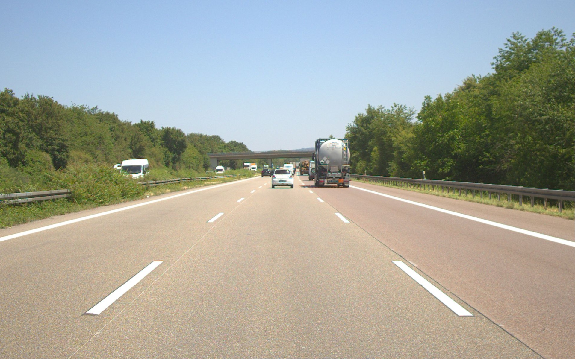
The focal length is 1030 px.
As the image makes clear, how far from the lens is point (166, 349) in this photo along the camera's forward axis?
8.53m

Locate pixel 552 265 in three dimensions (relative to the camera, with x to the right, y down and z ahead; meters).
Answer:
(4.17, 1.40, 16.04)

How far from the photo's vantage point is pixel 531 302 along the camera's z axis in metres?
11.5

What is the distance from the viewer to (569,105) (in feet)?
175

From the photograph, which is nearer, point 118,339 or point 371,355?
point 371,355

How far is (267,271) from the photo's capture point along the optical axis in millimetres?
14991

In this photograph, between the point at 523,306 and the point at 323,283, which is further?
the point at 323,283

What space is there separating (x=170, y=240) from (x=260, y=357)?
12.6m

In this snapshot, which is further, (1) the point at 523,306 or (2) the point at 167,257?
(2) the point at 167,257

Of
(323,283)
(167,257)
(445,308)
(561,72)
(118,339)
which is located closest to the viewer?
(118,339)

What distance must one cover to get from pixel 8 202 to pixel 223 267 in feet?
53.2

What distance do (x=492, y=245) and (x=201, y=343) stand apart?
12.1 m

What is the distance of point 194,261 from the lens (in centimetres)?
1656

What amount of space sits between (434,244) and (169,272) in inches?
284

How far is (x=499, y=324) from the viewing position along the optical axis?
1005 centimetres

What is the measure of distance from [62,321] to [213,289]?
9.62 feet

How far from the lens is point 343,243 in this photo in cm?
2020

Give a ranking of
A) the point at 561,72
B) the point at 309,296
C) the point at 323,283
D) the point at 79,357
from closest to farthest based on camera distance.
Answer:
the point at 79,357 → the point at 309,296 → the point at 323,283 → the point at 561,72

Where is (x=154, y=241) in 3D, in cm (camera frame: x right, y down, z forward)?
(-264, 132, 2063)

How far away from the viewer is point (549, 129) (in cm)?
5390

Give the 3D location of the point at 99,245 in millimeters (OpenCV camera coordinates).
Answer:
(-3580, 1335, 19751)

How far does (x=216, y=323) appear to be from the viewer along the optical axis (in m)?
10.0

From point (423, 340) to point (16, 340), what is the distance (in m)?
3.58
